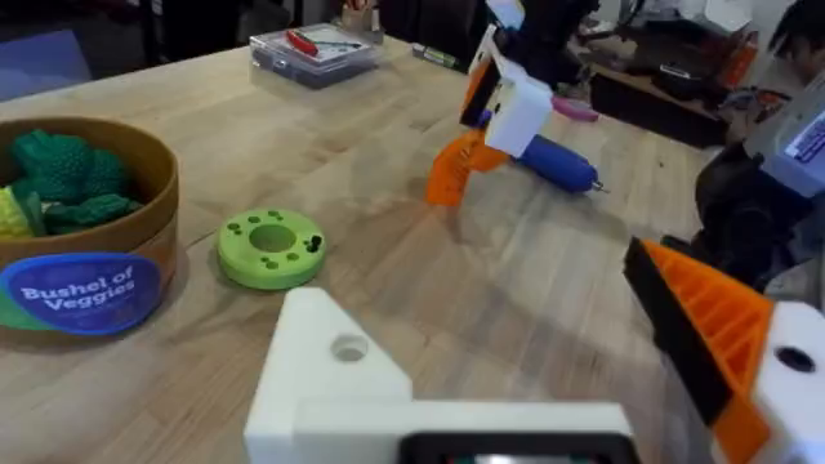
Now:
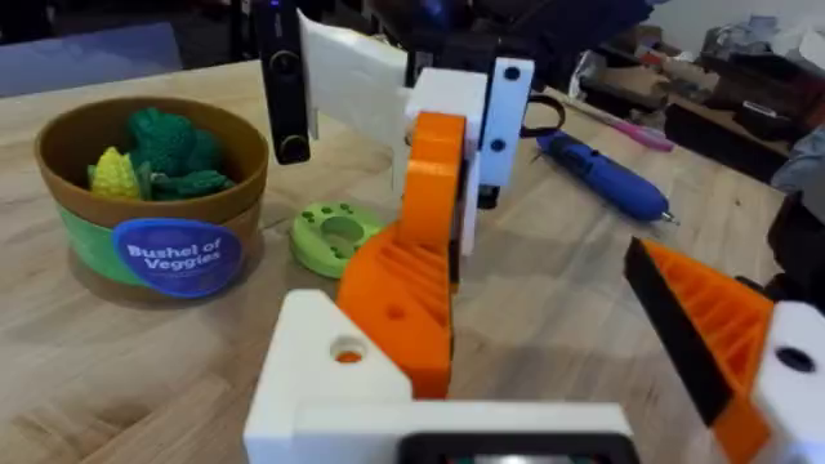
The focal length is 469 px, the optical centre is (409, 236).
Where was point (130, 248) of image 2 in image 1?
[25, 291]
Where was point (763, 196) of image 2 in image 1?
[684, 155]
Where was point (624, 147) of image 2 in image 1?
[551, 121]
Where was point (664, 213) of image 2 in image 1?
[594, 182]
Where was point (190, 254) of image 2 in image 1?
[98, 288]
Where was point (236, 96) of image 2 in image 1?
[144, 106]
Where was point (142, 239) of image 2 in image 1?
[37, 279]
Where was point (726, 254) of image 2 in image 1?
[654, 216]
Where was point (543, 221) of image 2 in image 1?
[479, 203]
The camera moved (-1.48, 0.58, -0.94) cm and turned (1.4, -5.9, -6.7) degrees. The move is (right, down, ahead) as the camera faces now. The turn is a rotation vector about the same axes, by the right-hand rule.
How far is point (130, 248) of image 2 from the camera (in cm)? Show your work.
Match in image 1: (25, 291)
Lens distortion: small
With the camera's turn undone = (25, 291) rotated by (-1.4, 5.9, 6.7) degrees = (95, 259)
Disparity in x = 95 - 130 = -35 px
Pixels from centre = 95 - 409 = -314 px
Depth = (focal length · move right - pixels from centre · move ahead) / disparity = (469 · (-1.48) - (-314) · (-0.94)) / (-35) = (-694.12 - 295.16) / (-35) = -989.28 / (-35) = 28.3 cm
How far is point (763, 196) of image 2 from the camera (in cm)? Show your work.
Match in image 1: (684, 155)
Lens distortion: small
With the camera's turn undone = (684, 155) rotated by (-1.4, 5.9, 6.7) degrees = (760, 199)
Disparity in x = 760 - 763 = -3 px, too small to triangulate
Estimated depth ≈ 78.4 cm
